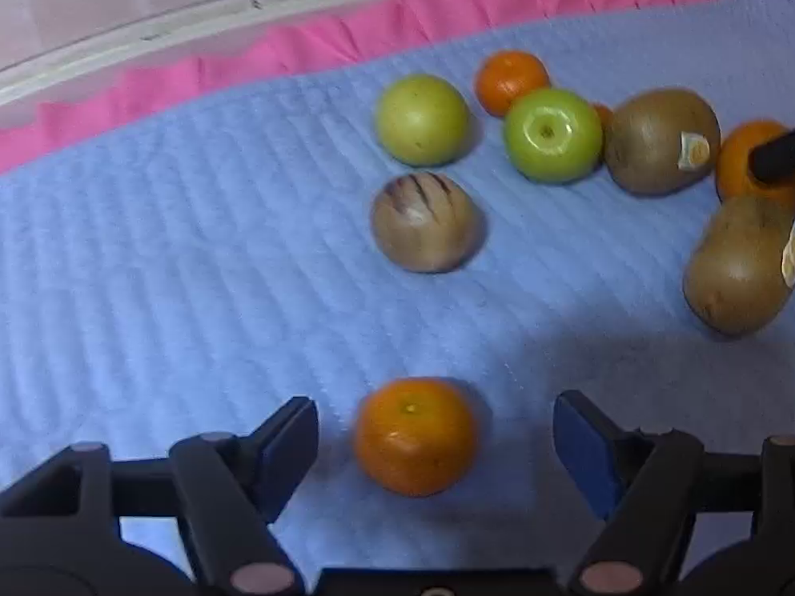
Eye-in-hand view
For a two-finger grasp, how wide is the large orange at (414, 430)?
A. 3.8 centimeters B. 7.3 centimeters
Answer: A.
For a two-finger grasp, how wide is the striped brown fruit at (427, 224)?
A. 9.8 centimeters B. 4.3 centimeters C. 2.9 centimeters D. 6.5 centimeters
Answer: B.
Looking at this photo, what's the depth of the striped brown fruit at (427, 224)?
A. 7.9 centimeters B. 22.9 centimeters C. 13.5 centimeters
Answer: B.
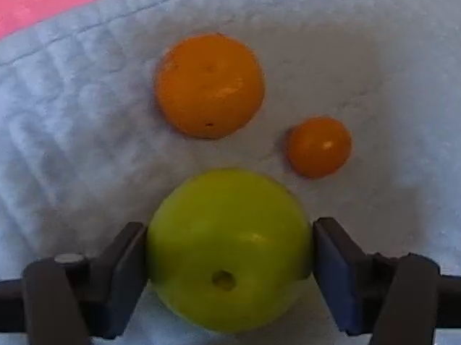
For a two-finger grasp, how wide is the small orange at (210, 82)?
A. 8.6 centimeters B. 4.2 centimeters
Answer: B.
Looking at this photo, what's the depth of the small orange at (210, 82)?
A. 9.3 centimeters B. 20.0 centimeters
Answer: B.
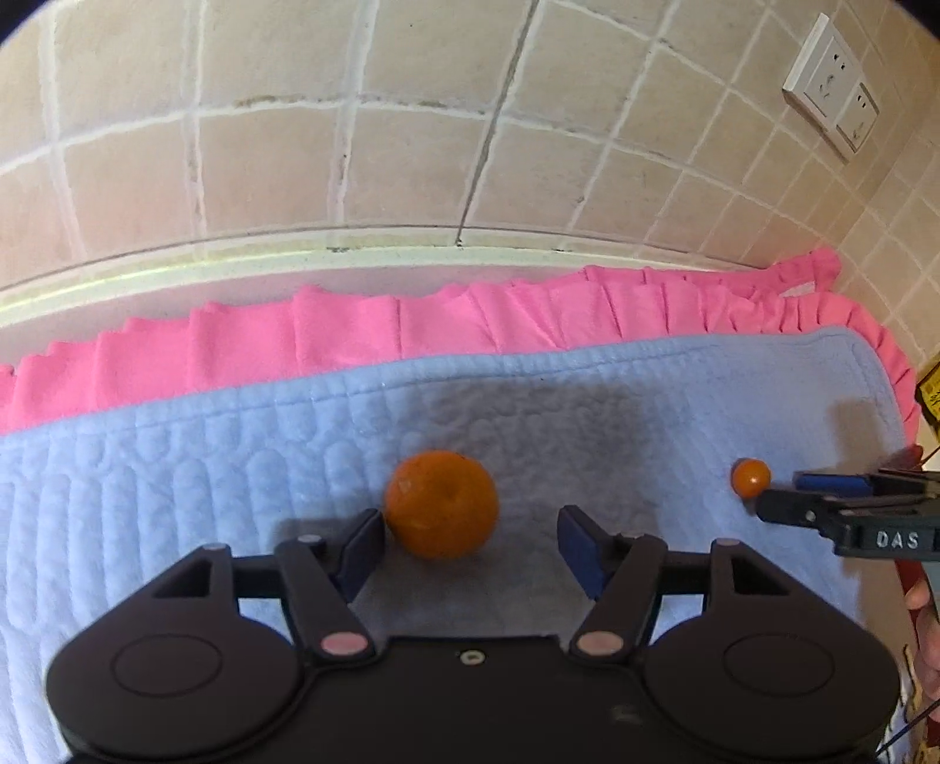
Looking at this photo, what's the depth of the small orange at (442, 502)?
A. 23.3 centimeters B. 5.2 centimeters C. 8.6 centimeters D. 14.1 centimeters
Answer: D.
